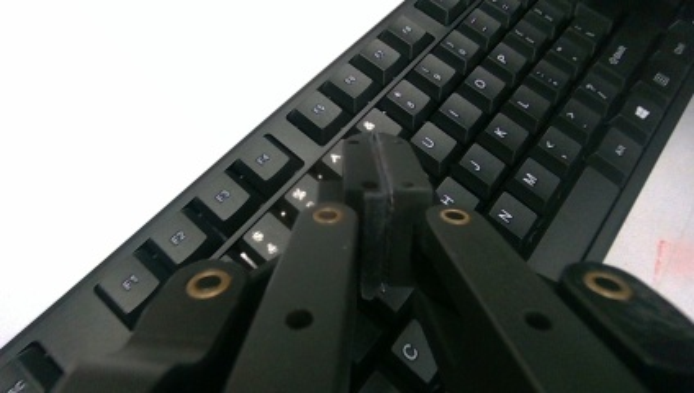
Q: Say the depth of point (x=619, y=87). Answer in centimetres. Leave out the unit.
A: 15.0
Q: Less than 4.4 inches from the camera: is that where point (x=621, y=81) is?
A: no
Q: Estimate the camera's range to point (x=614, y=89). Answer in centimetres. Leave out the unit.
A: 14.9
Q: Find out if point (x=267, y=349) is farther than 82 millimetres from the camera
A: no
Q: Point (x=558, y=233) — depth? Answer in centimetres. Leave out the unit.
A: 12.4
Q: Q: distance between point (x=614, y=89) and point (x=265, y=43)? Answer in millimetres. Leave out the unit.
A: 159
